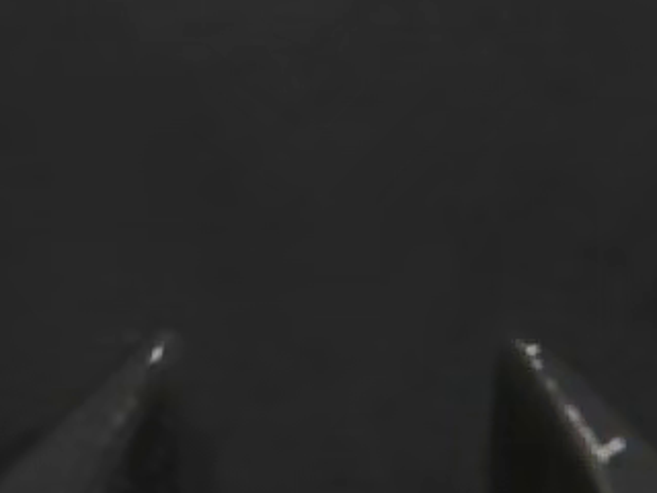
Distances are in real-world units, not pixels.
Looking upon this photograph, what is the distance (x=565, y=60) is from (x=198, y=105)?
130mm

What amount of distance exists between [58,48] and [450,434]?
0.615ft

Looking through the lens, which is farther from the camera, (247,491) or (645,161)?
(645,161)

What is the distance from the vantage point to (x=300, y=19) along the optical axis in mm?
359

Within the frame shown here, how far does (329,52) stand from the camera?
0.35m

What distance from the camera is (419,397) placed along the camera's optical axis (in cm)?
29.0

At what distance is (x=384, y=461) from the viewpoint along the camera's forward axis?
28.1cm

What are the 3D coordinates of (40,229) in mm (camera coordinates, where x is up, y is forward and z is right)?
(6, 313, -89)

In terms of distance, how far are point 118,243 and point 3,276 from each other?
0.114 ft

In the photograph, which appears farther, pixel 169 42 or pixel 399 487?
pixel 169 42

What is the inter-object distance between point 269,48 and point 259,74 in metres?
0.01

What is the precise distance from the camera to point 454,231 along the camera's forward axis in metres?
0.32

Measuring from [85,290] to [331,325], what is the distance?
74 mm

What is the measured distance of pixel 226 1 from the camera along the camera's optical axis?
363mm

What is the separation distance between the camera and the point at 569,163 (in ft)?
1.09

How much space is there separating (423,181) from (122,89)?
4.24 inches

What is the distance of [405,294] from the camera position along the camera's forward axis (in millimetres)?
306

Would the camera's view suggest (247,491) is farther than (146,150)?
No

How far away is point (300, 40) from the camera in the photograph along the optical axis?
0.35 metres

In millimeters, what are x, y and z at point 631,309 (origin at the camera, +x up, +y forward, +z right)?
(-18, 306, 90)

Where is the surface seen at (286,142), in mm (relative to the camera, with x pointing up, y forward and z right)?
(34, 332, -14)
